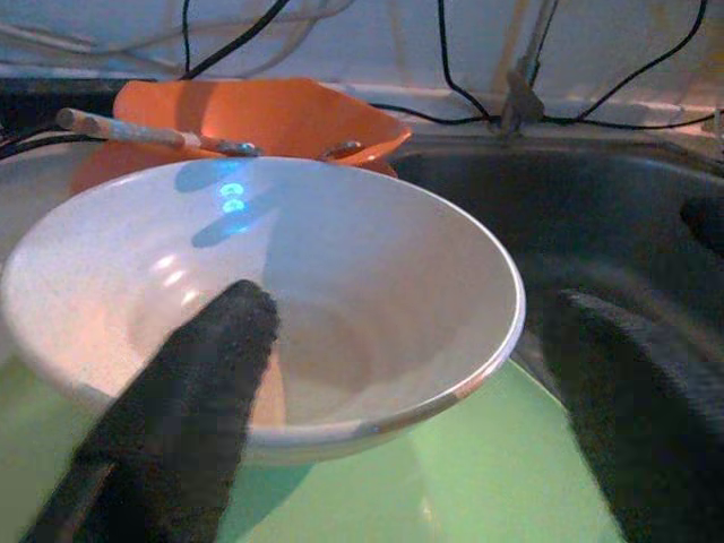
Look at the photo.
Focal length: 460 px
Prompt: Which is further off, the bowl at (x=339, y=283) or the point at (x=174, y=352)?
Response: bowl at (x=339, y=283)

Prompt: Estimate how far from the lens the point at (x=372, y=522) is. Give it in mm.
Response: 158

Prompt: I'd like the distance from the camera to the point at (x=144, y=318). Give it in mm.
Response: 165

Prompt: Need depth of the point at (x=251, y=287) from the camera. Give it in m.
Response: 0.097

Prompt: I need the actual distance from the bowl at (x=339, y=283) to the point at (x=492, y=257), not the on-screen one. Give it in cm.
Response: 7.2

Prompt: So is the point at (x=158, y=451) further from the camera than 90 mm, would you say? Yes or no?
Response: no

